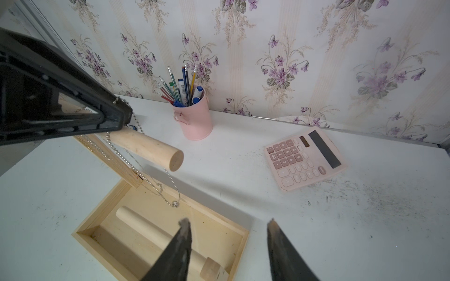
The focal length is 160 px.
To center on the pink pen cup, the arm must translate left.
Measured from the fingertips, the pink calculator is 323 millimeters away.
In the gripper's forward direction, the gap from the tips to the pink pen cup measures 311 millimeters.
